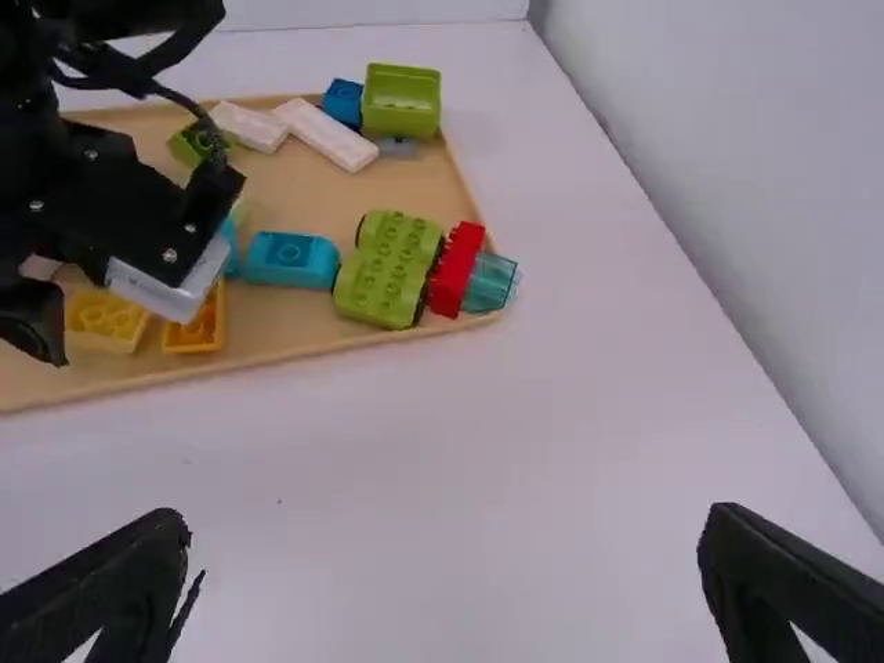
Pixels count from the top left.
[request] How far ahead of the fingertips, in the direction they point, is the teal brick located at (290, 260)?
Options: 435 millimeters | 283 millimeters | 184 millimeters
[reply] 283 millimeters
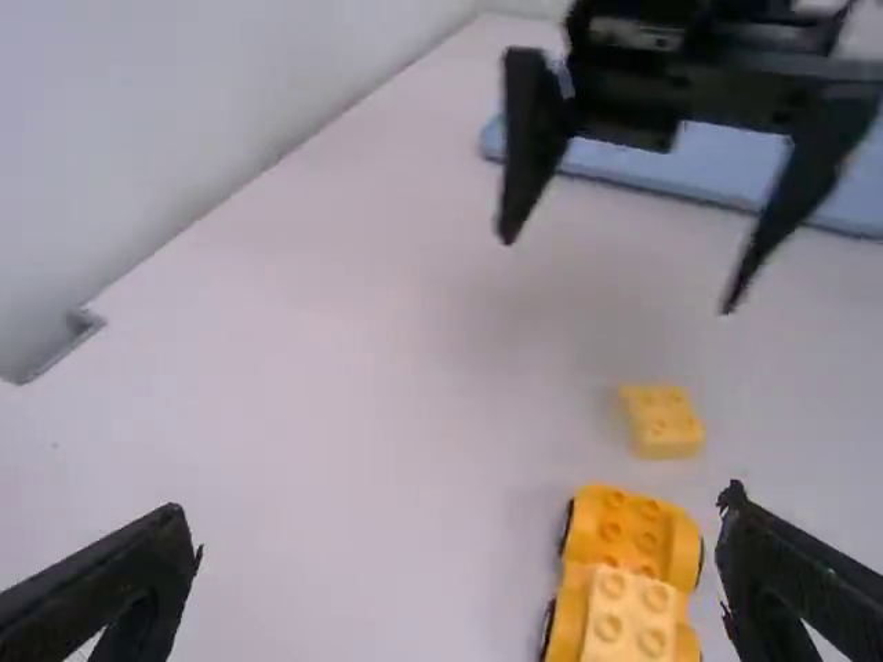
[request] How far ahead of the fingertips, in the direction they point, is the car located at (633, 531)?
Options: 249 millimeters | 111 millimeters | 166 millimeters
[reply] 111 millimeters
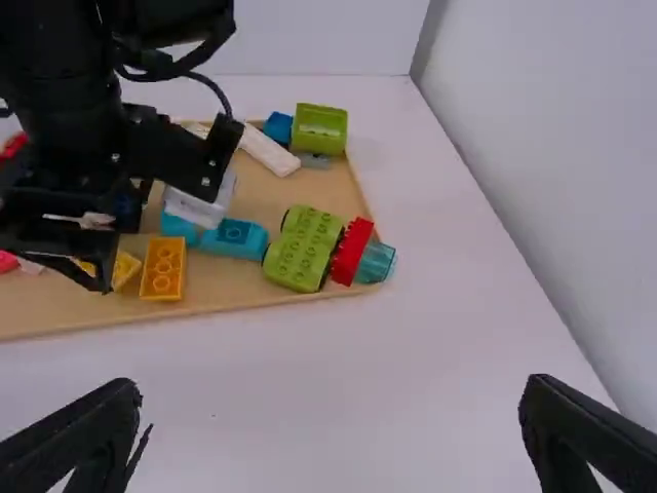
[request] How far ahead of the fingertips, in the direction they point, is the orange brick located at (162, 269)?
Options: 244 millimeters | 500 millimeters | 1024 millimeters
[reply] 244 millimeters
